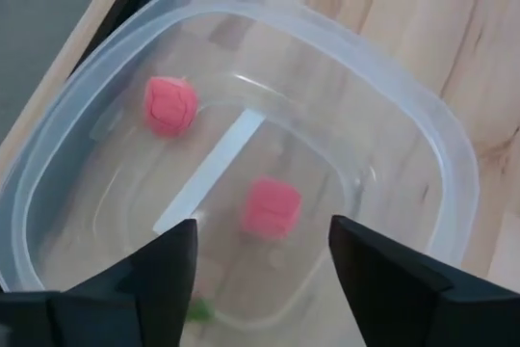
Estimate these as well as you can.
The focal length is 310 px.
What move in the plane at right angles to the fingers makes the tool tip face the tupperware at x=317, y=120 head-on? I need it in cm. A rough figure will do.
right: 4 cm and up: 3 cm
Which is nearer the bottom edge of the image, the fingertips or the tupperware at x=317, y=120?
the fingertips
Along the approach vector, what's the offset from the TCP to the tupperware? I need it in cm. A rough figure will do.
8 cm
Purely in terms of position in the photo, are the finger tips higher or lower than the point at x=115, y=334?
higher
